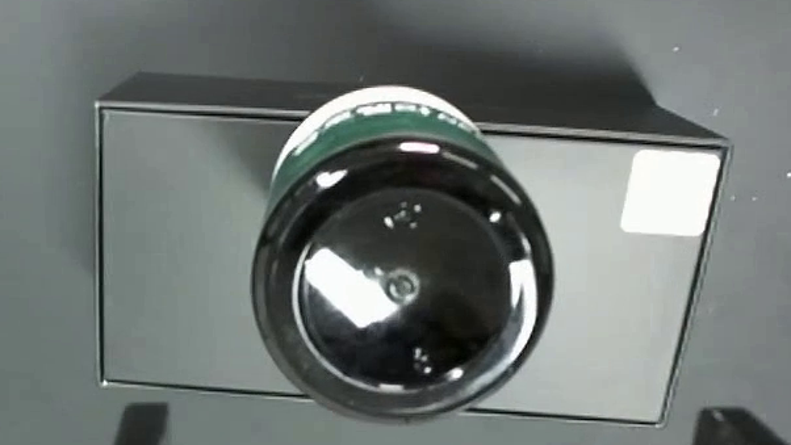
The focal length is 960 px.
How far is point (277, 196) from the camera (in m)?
0.20
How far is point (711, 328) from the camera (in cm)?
39.7
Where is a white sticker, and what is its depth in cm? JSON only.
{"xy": [674, 173], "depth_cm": 30.0}
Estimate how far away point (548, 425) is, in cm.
42.3
